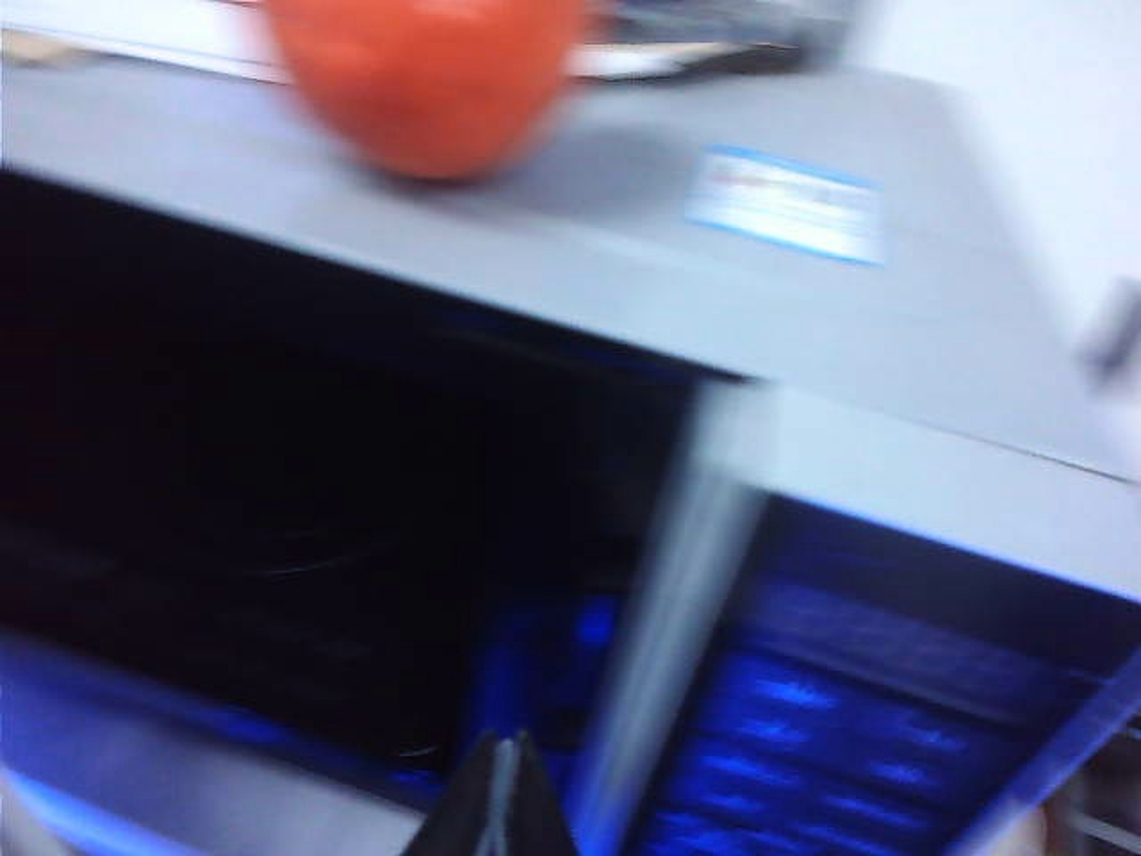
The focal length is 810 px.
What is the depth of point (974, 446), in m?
0.150
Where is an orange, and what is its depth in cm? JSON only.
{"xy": [430, 81], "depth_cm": 15.1}
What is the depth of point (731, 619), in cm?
15.5
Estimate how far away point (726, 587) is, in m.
0.151
